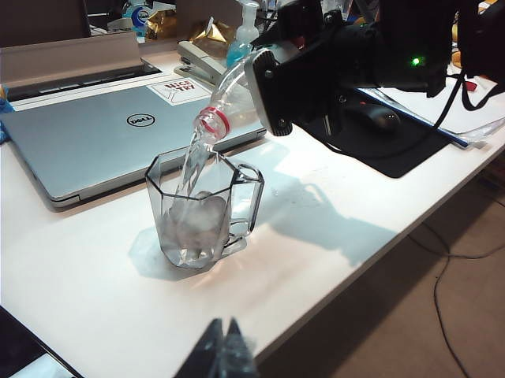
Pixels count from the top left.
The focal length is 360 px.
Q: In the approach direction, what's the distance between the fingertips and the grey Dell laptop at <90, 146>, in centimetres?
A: Approximately 37.4 centimetres.
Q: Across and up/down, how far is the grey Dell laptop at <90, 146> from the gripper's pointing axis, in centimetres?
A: It's 21.6 centimetres left and 9.9 centimetres down in the gripper's frame.
